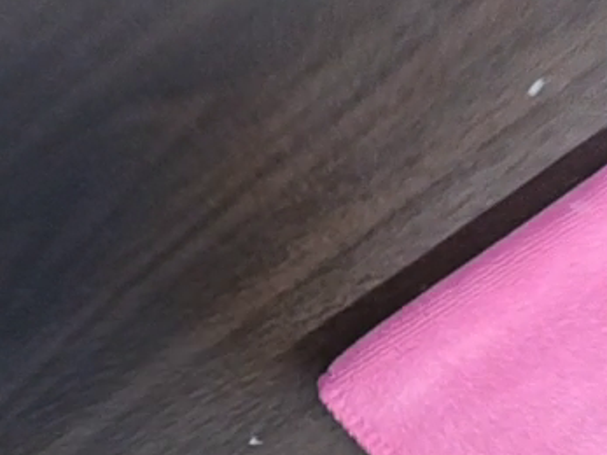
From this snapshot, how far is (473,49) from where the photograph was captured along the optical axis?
0.509 feet

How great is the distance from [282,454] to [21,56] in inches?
5.68

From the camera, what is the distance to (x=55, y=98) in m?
0.160

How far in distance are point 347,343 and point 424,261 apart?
0.031m

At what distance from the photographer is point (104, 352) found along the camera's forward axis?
0.166m

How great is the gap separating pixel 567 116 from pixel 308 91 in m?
0.073

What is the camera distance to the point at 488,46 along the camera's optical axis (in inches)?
6.10

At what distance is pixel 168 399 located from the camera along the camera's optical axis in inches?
6.54

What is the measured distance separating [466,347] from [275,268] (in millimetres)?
57

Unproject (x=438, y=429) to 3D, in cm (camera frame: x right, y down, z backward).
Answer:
(4.0, 5.6, -15.8)

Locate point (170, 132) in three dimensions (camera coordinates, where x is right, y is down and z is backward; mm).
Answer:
(-36, -27, -160)

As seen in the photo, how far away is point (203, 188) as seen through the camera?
0.161m

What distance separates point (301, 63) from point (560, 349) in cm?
10.7

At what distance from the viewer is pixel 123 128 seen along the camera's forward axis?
160 mm

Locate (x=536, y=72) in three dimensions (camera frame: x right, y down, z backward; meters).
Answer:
(0.066, -0.044, -0.155)

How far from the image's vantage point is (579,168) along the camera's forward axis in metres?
0.157

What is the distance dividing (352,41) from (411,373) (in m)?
0.092

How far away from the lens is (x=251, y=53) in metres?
0.158
